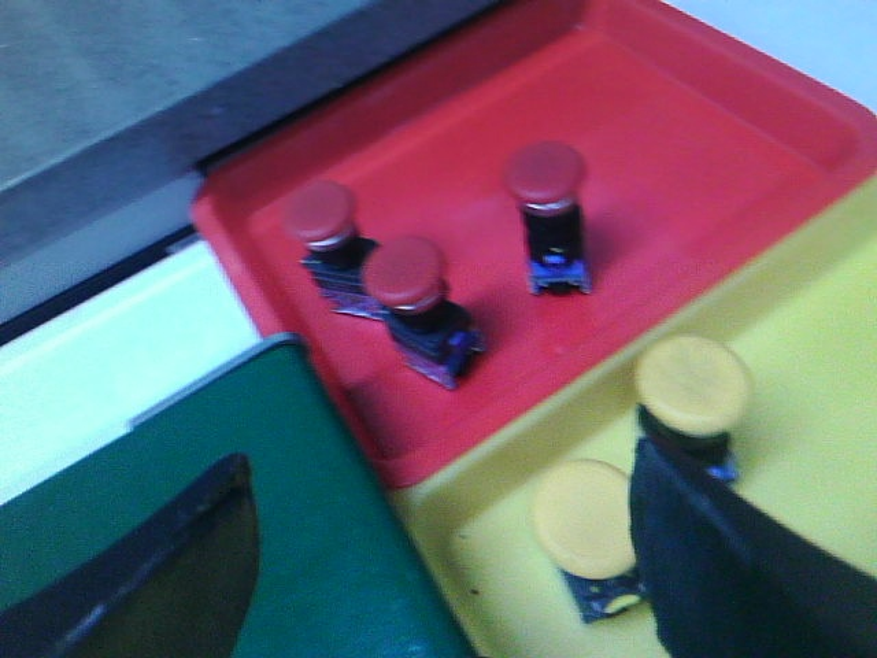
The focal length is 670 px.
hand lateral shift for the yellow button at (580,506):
Right 4 cm
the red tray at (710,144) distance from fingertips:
35 cm
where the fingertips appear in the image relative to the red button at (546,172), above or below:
Below
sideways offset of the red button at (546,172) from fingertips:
Right 5 cm
